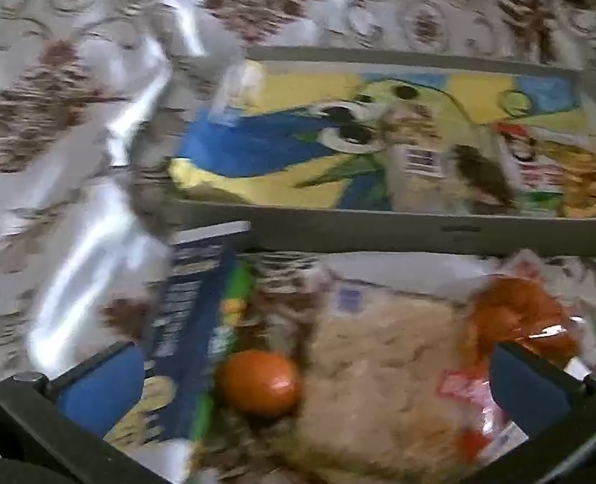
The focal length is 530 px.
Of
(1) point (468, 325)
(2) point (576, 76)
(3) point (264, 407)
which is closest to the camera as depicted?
(3) point (264, 407)

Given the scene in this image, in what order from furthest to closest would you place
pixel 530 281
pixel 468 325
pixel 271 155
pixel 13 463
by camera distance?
pixel 271 155 > pixel 530 281 > pixel 468 325 > pixel 13 463

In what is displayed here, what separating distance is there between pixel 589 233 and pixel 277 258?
19.1 centimetres

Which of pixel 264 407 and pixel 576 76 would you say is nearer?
pixel 264 407

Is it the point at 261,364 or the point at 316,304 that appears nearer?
the point at 261,364

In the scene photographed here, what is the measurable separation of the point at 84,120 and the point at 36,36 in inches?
7.38

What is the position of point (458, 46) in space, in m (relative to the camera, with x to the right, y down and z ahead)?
(0.180, -0.220, 0.558)

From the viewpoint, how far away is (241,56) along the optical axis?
48.2cm

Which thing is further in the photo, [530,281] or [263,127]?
[263,127]

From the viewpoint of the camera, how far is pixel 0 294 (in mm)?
238

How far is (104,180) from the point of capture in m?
0.308

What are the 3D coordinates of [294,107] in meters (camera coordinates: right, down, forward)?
(-0.004, -0.118, 0.461)

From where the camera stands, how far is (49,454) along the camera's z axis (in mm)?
69

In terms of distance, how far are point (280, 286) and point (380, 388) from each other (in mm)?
80

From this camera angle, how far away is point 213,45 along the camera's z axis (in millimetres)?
503

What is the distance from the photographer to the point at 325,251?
1.005 ft

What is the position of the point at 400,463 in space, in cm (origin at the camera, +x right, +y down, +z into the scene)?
(4.2, 9.4, 20.9)

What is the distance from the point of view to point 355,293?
264 millimetres

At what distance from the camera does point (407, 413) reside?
0.732ft

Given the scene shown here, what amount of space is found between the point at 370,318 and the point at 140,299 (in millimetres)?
118

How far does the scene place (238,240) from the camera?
0.287m

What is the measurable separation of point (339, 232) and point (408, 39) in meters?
0.344

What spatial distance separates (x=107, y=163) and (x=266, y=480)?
215mm
